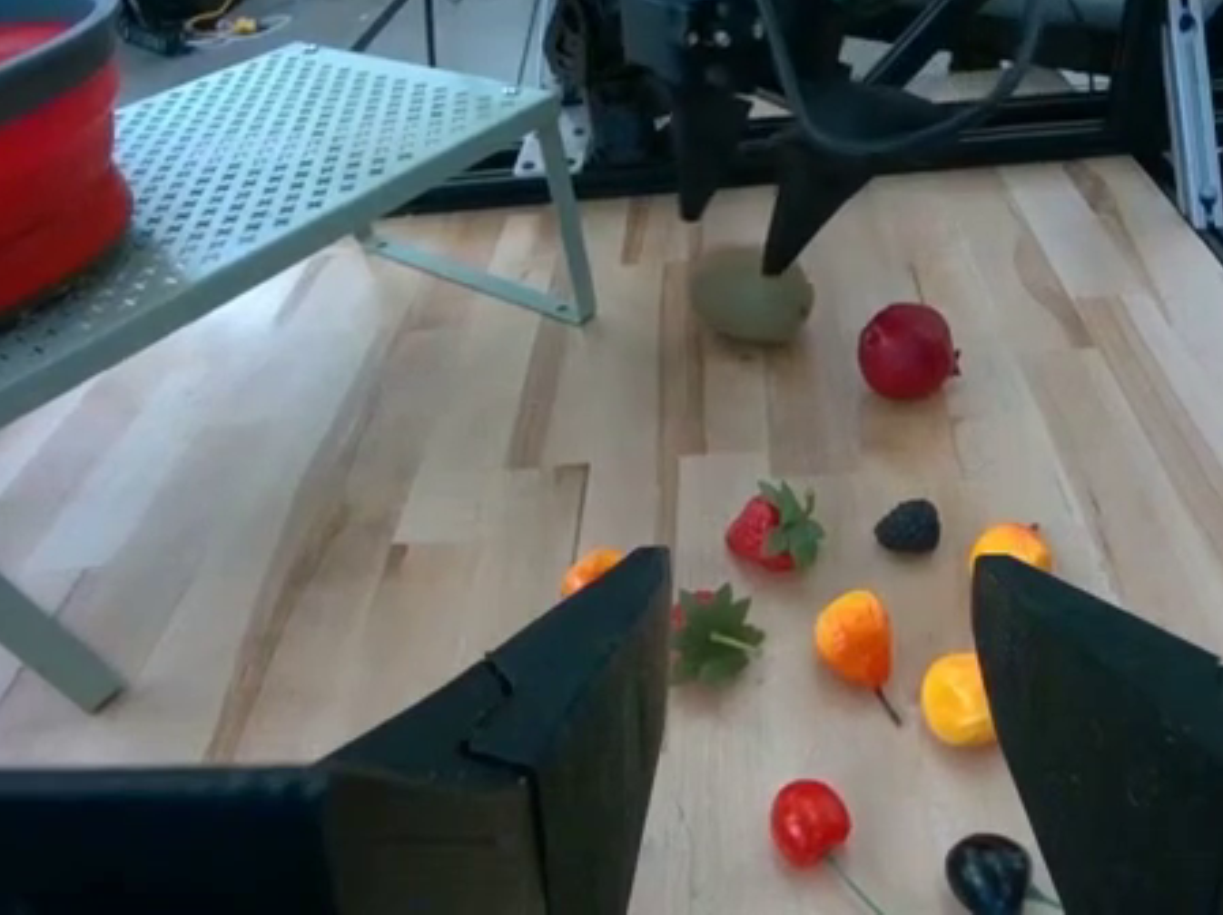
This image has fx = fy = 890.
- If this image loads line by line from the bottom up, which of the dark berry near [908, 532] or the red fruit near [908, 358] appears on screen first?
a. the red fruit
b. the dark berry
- b. the dark berry
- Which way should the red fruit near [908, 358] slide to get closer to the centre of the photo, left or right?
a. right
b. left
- b. left
